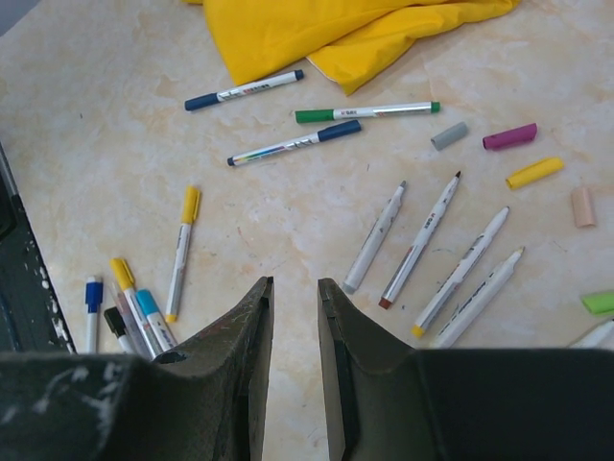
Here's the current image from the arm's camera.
- Check the distance from my fingertips to the yellow-capped pen located at column 193, row 194.
- 28.0 centimetres
- Find the left/right offset of the green-ended pen located at column 413, row 108 relative to the tips of the gripper.
- 10.4 centimetres right
- If we only count the gripper's forward direction, how far is the magenta cap located at column 521, row 134 from the fingertips?
- 18.3 centimetres
